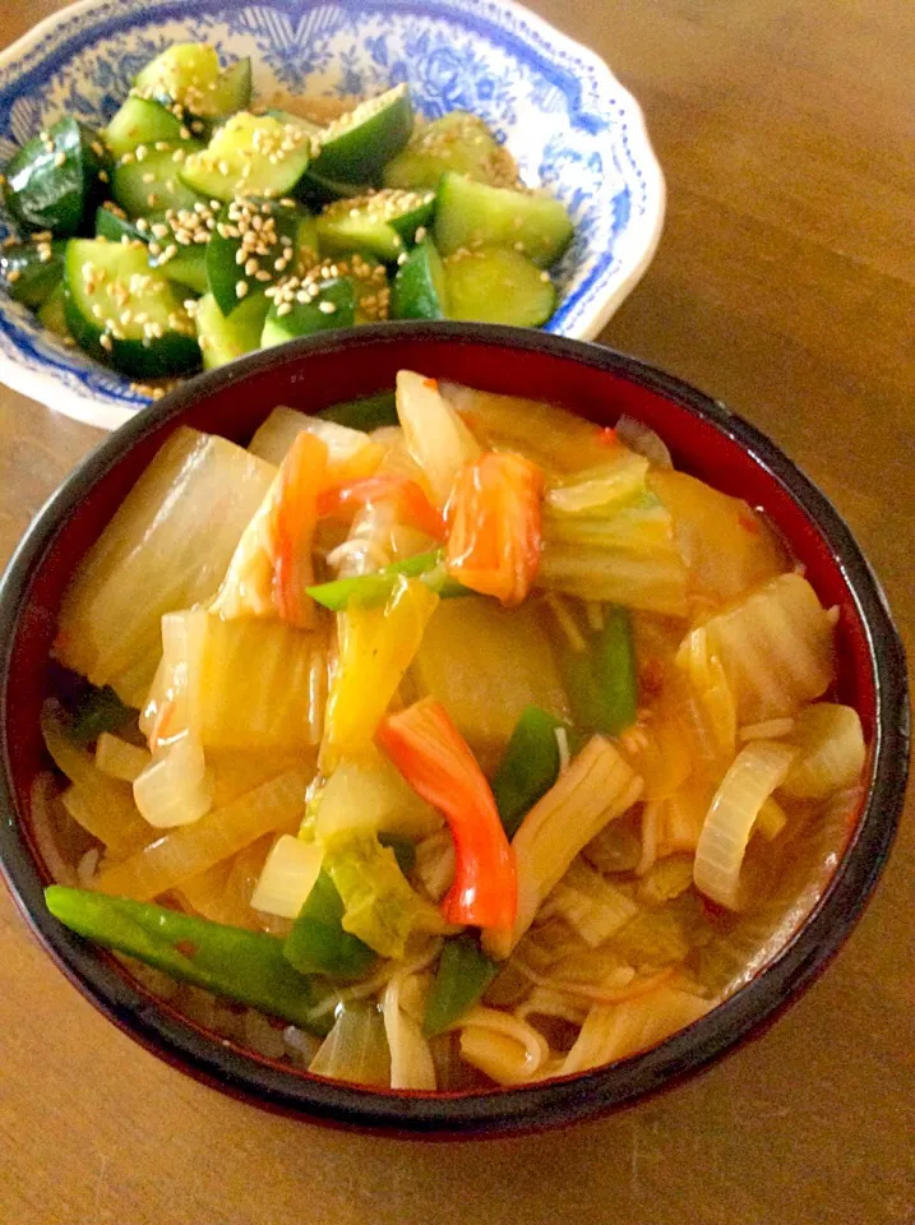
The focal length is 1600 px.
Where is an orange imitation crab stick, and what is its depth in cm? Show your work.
Location: (461, 810)
Edge pixels: (412, 706), (507, 928)
Apparent span = √((507 - 412)² + (928 - 706)²) = 241 px
Physical span ≈ 3.7 cm
Distance = focal length · physical span / apparent span = 1600 · 3.7 / 241 = 24.6 cm
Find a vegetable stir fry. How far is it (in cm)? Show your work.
Location: (443, 740)
Edge pixels: (47, 715), (864, 759)
Apparent span = √((864 - 47)² + (759 - 715)²) = 818 px
Physical span ≈ 13.1 cm
Distance = focal length · physical span / apparent span = 1600 · 13.1 / 818 = 25.6 cm
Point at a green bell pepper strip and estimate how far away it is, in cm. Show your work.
Location: (195, 951)
Edge pixels: (45, 892), (331, 1015)
Apparent span = √((331 - 45)² + (1015 - 892)²) = 311 px
Physical span ≈ 4.7 cm
Distance = focal length · physical span / apparent span = 1600 · 4.7 / 311 = 24.2 cm
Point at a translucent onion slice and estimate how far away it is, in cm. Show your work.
Location: (736, 819)
Edge pixels: (707, 896), (767, 740)
Apparent span = √((767 - 707)² + (896 - 740)²) = 167 px
Physical span ≈ 2.6 cm
Distance = focal length · physical span / apparent span = 1600 · 2.6 / 167 = 24.9 cm
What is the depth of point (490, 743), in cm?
25.4
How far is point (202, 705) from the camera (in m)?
0.249
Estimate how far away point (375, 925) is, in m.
0.237
